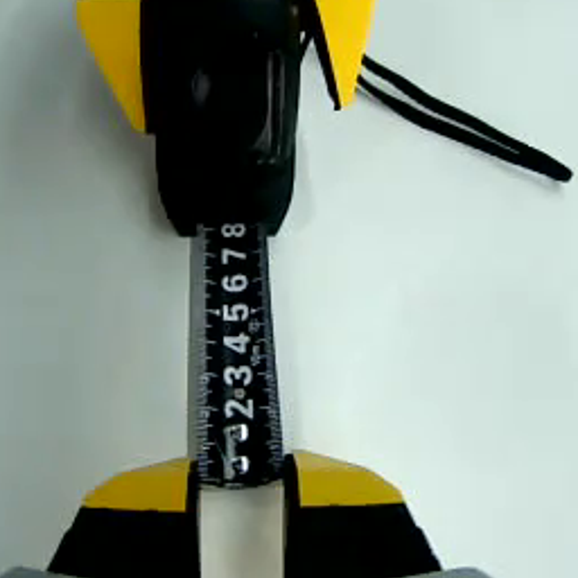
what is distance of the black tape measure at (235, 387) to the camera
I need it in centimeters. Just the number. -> 12.4
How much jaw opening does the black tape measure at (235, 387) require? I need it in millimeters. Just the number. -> 21
